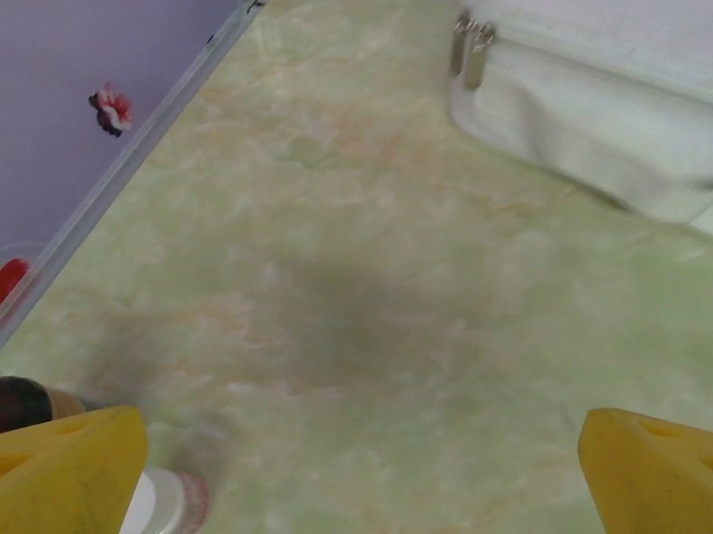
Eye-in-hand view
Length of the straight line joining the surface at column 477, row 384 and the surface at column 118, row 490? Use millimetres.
about 175mm
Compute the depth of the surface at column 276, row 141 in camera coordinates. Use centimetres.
about 31.8cm
